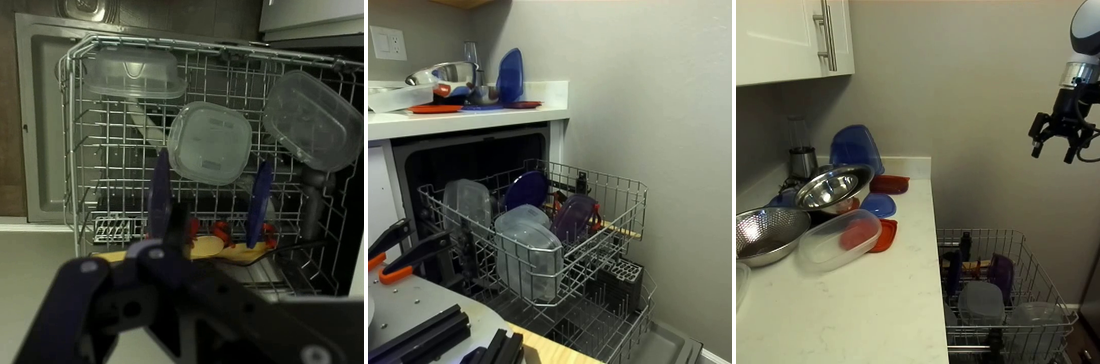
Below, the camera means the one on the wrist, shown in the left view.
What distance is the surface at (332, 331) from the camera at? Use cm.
Somewhere near 8.4 cm.
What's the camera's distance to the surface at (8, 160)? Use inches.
Approximately 50.8 in.
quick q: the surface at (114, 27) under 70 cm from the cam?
Nope
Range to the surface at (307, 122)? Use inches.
About 27.3 in from the camera.
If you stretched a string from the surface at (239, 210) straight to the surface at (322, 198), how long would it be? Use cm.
Looks like 19.4 cm.
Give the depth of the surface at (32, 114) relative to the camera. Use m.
About 1.082 m.
